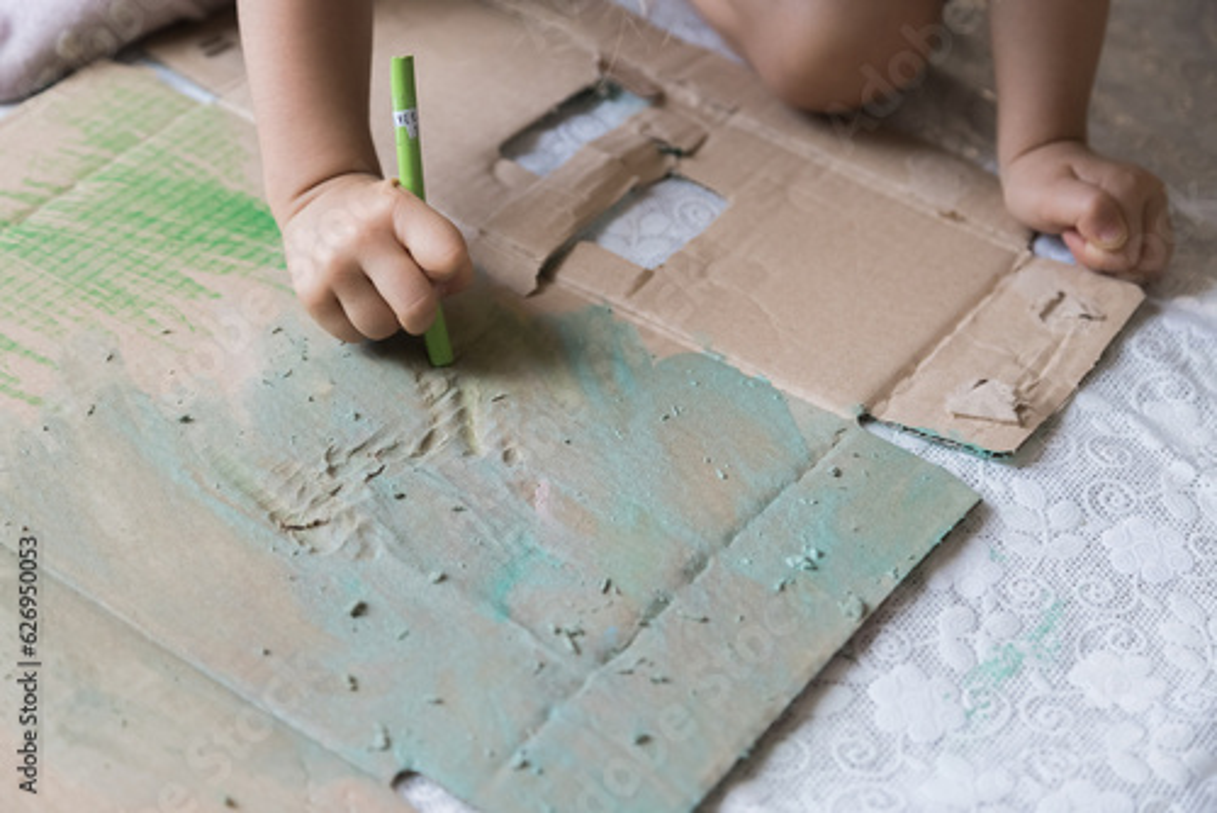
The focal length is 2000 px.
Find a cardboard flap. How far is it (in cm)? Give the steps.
Location: (1013, 356)
Opposite edges: (909, 427), (1130, 283)
Span in the image = √((1130 − 909)² + (427 − 283)²) = 264 px
Actual span ≈ 10.8 cm
Distance = focal length × actual span / span in the image = 2000 × 10.8 / 264 = 81.8 cm
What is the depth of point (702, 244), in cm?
85.4
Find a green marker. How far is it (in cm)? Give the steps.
Location: (414, 181)
Opposite edges: (397, 57), (441, 366)
Span in the image = √((441 − 397)² + (366 − 57)²) = 312 px
Actual span ≈ 12.1 cm
Distance = focal length × actual span / span in the image = 2000 × 12.1 / 312 = 77.6 cm
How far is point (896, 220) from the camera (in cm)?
87.6
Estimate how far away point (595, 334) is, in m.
0.81
